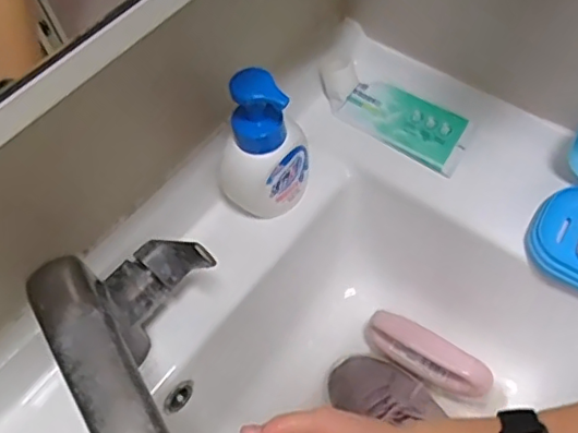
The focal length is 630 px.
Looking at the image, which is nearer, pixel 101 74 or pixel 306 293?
pixel 101 74

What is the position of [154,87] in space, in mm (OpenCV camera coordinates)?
(-118, -114, 559)

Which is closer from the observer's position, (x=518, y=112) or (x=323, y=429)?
(x=323, y=429)

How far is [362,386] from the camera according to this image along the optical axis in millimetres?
615

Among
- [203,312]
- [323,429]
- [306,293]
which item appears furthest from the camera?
[306,293]

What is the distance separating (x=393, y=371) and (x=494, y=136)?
0.832 ft

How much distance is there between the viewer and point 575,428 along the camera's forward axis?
349 mm

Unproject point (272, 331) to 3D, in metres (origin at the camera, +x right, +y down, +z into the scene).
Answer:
(-0.017, 0.119, 0.668)

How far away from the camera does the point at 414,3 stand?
2.211 ft

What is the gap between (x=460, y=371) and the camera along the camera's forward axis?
580mm

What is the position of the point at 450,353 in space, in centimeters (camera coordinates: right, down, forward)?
(15.3, 13.0, 58.9)

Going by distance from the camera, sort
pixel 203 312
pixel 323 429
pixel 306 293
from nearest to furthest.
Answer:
1. pixel 323 429
2. pixel 203 312
3. pixel 306 293

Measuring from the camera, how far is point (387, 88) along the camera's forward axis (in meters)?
0.652

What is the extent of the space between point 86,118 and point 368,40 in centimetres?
31.6

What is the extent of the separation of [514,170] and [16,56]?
1.580 feet

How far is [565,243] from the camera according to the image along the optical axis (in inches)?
21.49

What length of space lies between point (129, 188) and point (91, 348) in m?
0.222

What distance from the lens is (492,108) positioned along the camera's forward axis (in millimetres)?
616

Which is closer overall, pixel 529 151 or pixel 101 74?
pixel 101 74

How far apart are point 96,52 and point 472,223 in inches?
14.64

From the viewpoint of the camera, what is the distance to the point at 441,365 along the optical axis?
0.585 metres

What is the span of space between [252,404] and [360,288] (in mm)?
162

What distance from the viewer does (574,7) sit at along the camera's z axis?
22.85 inches
